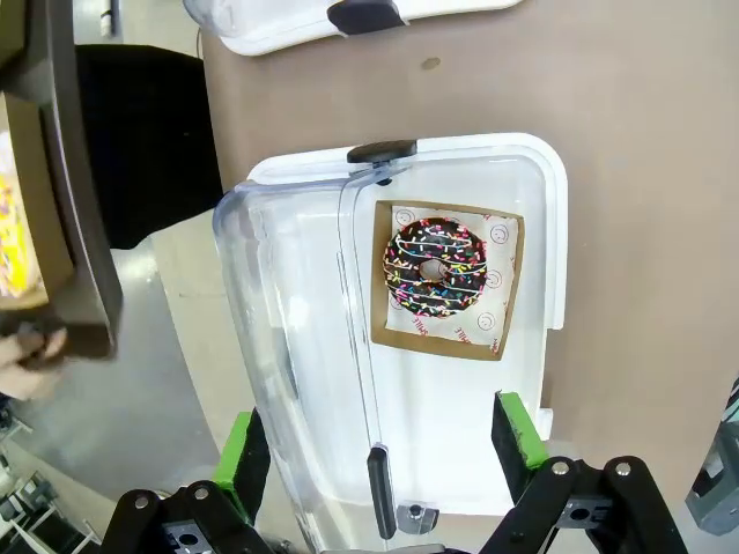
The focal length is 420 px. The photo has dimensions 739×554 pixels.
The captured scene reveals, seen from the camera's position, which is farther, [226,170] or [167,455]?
[167,455]

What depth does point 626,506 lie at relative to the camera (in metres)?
0.07

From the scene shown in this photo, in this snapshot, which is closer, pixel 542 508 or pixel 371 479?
pixel 542 508

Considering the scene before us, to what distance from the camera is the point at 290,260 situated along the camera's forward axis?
44.1cm

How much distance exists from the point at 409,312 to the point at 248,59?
12.20 inches

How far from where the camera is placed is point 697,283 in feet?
1.09

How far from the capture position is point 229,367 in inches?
70.83

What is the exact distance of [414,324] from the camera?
0.42 meters

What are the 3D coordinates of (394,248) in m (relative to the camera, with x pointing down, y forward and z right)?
(-0.025, 0.367, 0.022)

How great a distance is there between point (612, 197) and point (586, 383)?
0.20 meters

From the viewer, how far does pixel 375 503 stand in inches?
10.46

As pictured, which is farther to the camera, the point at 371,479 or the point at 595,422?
the point at 595,422

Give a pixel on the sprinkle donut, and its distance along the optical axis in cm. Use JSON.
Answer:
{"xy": [436, 268], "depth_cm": 36.8}

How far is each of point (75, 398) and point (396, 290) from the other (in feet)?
10.11

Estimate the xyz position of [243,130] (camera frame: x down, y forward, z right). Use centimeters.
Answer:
(-15.4, 40.8, -13.2)

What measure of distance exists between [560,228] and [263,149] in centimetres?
29.8

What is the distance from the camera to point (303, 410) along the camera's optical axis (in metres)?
0.51

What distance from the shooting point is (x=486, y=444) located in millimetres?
451
